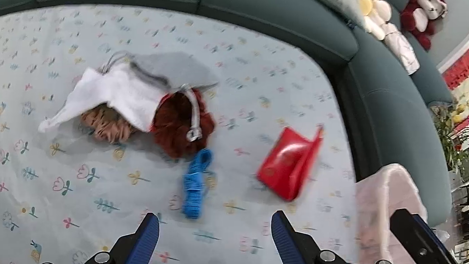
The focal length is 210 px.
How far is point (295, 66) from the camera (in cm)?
33.6
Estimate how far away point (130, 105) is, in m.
0.190
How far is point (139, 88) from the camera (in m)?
0.199
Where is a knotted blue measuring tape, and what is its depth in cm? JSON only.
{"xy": [198, 165], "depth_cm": 20.0}
